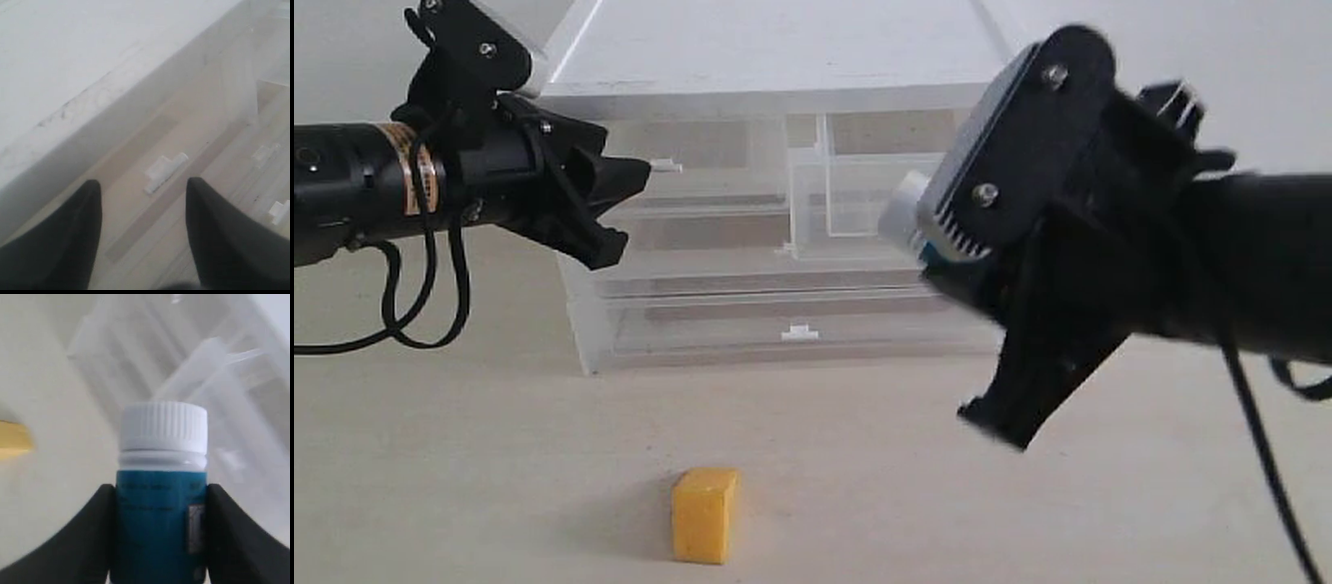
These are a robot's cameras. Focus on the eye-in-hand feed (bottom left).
Find which of the bottle located at [163, 429] and the spot at [145, 389] lies farther from the camera. the spot at [145, 389]
Find which of the spot at [159, 342] and the spot at [30, 336] lies farther from the camera. the spot at [30, 336]
Find which of the spot at [146, 565] and the spot at [132, 350] lies farther from the camera. the spot at [132, 350]
Find which of the spot at [43, 445] and the spot at [11, 320] lies farther from the camera. the spot at [11, 320]
Find the distance between the bottle located at [163, 429] and the spot at [30, 336]. Round it. about 40 cm
